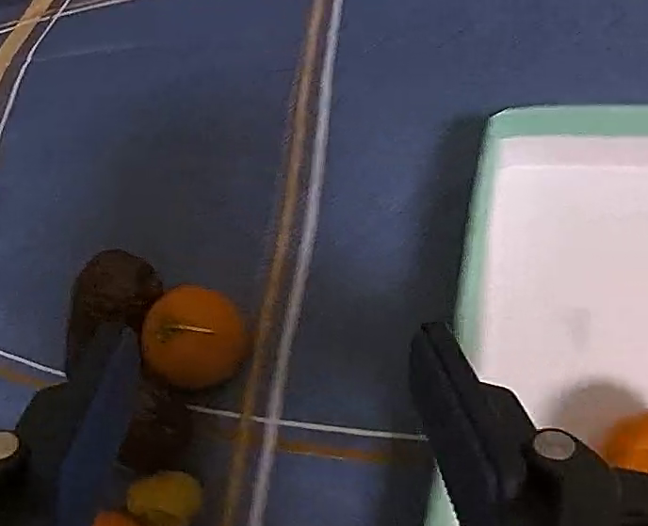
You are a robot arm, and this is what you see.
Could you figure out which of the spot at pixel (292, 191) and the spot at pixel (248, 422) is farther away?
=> spot at pixel (292, 191)
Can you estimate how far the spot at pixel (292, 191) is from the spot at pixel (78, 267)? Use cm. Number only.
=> 10.1
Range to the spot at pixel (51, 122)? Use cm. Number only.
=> 28.4
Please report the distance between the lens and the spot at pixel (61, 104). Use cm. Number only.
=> 28.8
